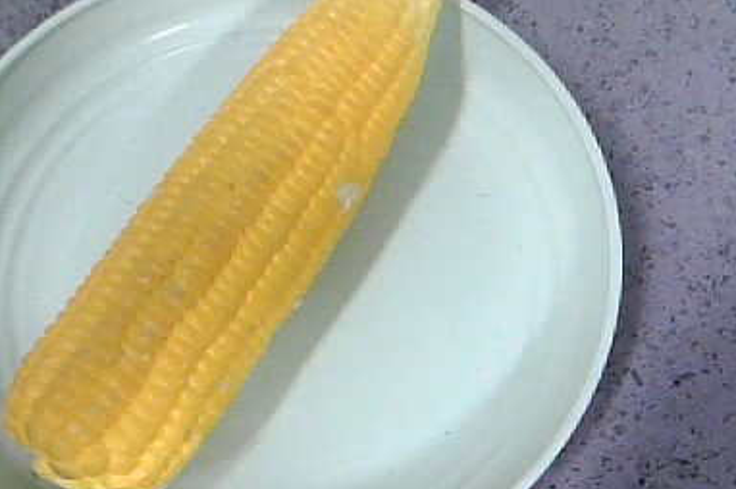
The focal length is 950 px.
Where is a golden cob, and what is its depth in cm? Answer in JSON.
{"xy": [139, 366], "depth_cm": 22.6}
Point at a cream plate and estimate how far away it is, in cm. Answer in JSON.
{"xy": [430, 376], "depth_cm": 27.1}
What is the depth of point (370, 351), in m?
0.274
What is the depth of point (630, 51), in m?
0.311
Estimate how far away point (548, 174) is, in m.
0.281
